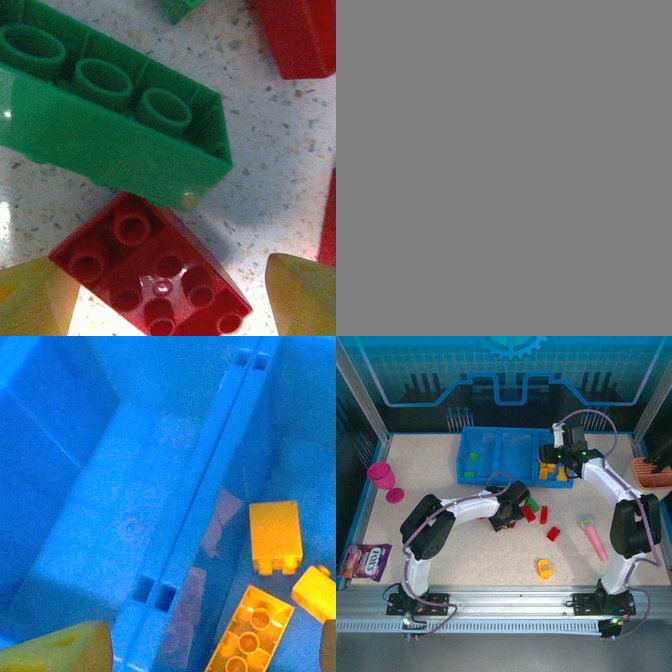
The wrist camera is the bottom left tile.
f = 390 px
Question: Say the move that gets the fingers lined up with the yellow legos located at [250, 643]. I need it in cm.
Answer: right: 2.3 centimeters, then down: 11.4 centimeters

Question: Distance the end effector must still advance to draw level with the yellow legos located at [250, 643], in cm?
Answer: roughly 10.5 centimeters

